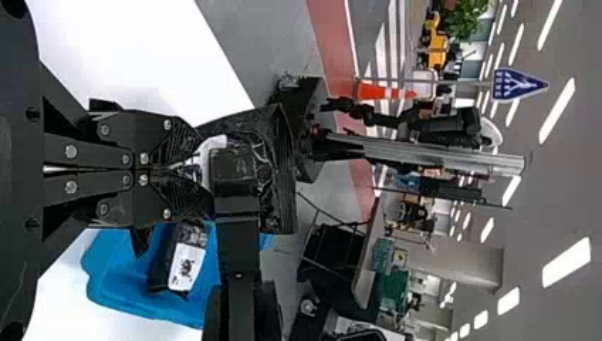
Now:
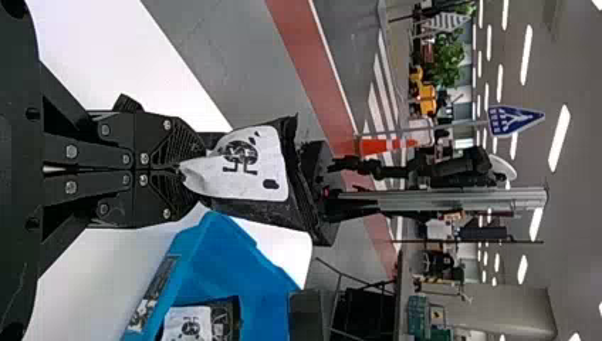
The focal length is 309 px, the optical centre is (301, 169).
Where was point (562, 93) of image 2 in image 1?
[574, 66]
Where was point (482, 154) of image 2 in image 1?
[474, 116]
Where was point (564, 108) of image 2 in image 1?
[571, 82]
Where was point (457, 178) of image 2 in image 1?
[445, 136]
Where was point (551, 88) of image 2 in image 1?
[565, 58]
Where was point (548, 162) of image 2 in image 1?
[539, 134]
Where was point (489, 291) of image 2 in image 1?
[452, 245]
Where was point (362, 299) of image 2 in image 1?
[335, 234]
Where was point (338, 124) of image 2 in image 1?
[340, 63]
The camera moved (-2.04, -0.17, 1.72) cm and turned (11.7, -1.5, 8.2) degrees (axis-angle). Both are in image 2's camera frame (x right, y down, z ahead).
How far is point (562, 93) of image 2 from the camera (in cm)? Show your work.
In image 1: (574, 66)
Lens distortion: small
Without the rotation = (574, 66) rotated by (-11.7, 1.5, -8.2) degrees = (560, 94)
Disparity in x = 560 - 562 = -2 px, too small to triangulate
Depth ~ 447.2 cm
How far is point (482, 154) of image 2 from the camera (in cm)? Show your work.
In image 1: (474, 116)
Lens distortion: small
Without the rotation = (474, 116) rotated by (-11.7, 1.5, -8.2) degrees = (476, 155)
Disparity in x = 476 - 482 = -6 px, too small to triangulate
Depth ~ 163.9 cm
